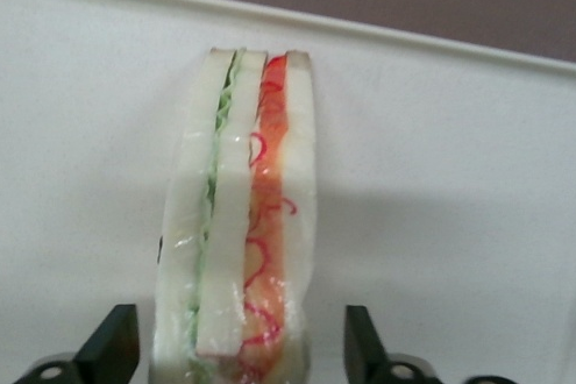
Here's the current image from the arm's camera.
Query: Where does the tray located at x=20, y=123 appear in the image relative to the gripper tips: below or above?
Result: above
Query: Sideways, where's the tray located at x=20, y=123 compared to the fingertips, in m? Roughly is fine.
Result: 0.11 meters to the left
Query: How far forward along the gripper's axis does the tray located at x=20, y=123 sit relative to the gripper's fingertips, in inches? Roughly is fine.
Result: 2 inches
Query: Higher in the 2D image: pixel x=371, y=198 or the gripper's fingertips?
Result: pixel x=371, y=198
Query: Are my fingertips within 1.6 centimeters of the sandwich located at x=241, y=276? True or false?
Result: false
